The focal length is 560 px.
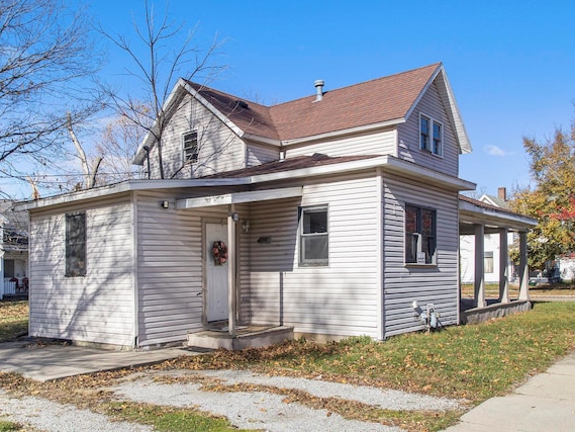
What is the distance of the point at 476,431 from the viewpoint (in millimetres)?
5710

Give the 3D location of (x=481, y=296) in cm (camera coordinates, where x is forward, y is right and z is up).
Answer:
(1679, 578, -241)

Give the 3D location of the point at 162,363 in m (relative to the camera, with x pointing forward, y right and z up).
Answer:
(9.49, -2.13, -2.51)

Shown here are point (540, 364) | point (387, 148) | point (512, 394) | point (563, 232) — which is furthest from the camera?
point (563, 232)

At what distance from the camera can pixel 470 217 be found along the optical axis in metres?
16.4

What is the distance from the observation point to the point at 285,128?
16.7 metres

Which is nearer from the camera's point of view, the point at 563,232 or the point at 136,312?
the point at 136,312

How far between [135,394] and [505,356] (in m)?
6.21

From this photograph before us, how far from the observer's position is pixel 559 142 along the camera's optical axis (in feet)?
112

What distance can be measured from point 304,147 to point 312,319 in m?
5.60

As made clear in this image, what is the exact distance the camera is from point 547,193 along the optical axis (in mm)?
34592

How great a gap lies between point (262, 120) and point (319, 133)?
2509 mm

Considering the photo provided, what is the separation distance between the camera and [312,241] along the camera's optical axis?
39.6 feet

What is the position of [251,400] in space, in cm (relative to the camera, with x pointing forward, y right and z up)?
(696, -45, -229)

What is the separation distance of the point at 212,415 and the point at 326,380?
2.33 meters

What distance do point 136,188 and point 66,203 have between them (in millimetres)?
2944

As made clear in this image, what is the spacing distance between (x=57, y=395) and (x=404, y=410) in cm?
452

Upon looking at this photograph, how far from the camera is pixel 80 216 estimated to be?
12182mm

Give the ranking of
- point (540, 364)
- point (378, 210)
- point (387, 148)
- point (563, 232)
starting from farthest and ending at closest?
point (563, 232), point (387, 148), point (378, 210), point (540, 364)

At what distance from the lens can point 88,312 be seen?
38.5 ft

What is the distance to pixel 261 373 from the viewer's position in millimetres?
8658

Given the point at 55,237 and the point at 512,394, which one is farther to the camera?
the point at 55,237

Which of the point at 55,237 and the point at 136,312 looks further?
the point at 55,237
